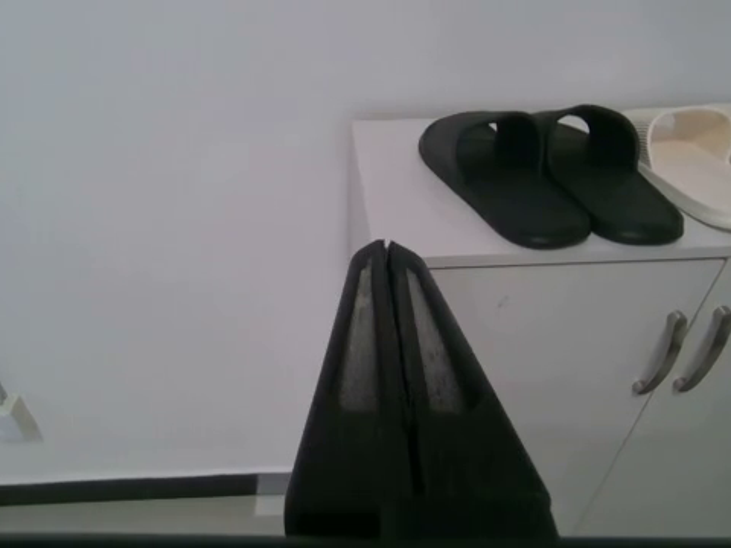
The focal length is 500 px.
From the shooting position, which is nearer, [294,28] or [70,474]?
[294,28]

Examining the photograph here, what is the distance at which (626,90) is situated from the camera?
0.642m

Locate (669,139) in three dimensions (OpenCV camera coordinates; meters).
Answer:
(0.312, -0.139, 0.515)

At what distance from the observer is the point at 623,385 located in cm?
47.8

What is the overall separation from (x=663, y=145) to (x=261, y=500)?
0.951m

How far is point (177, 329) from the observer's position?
0.765 metres

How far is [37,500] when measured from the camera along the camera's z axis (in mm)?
962

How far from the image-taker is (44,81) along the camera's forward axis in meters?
0.547

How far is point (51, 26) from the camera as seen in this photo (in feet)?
1.706

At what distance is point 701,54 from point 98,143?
0.764 metres

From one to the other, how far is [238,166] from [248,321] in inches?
10.19

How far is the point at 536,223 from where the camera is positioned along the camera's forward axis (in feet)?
1.242

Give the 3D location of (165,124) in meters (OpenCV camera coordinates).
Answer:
(-0.247, -0.184, 0.589)

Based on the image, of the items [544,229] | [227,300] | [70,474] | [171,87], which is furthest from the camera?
[70,474]

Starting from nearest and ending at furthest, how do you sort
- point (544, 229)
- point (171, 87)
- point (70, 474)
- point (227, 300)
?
point (544, 229) < point (171, 87) < point (227, 300) < point (70, 474)

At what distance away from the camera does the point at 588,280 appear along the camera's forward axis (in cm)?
39.1

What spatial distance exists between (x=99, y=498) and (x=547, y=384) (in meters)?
0.959

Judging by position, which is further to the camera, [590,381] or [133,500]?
[133,500]

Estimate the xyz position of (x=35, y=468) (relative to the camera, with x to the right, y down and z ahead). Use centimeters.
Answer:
(-65.6, 38.6, 92.7)

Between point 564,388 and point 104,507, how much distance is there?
3.176 ft

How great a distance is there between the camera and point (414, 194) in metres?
0.433

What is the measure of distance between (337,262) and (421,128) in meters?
0.234

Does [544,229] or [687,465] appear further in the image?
[687,465]
